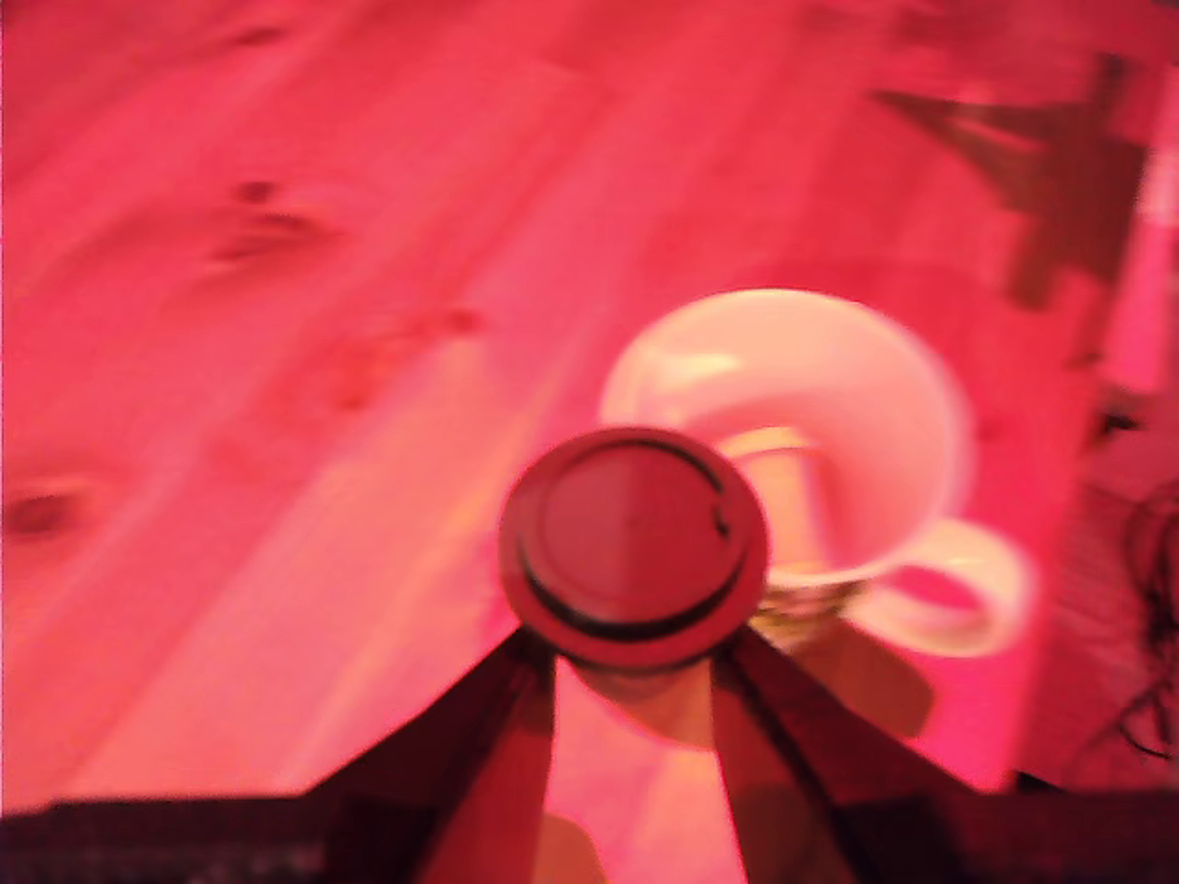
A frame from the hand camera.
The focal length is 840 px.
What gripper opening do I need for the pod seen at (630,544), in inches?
1.2 in.
